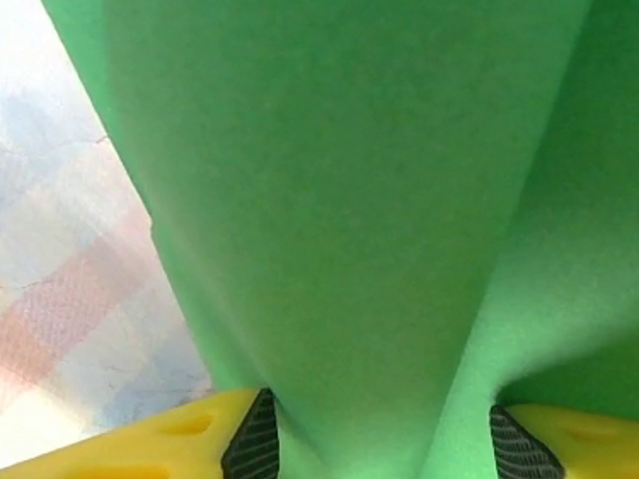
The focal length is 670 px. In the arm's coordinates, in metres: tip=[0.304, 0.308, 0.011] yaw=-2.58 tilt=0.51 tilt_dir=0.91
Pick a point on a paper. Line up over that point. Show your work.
Paper: pixel (409, 65)
Where the gripper would land: (394, 421)
Offset right in the picture: about 0.002 m
Offset up in the picture: about 0.054 m
Picture right, in the arm's axes = (cos(yaw), sin(yaw)) = (cos(-2.58), sin(-2.58)) = (-0.846, -0.533)
Picture up, in the arm's axes = (-sin(yaw), cos(yaw)) = (0.533, -0.846)
Move = offset right * picture right + offset up * picture up = 0.002 * (-0.846, -0.533) + 0.054 * (0.533, -0.846) = (0.027, -0.047) m
Target = tip + move = (0.304, 0.308) + (0.027, -0.047) = (0.331, 0.261) m
Distance to move = sqrt(0.027^2 + (-0.047)^2) = 0.054 m
Lined up before the move (within 0.02 m)? 0.054 >= 0.02, so no
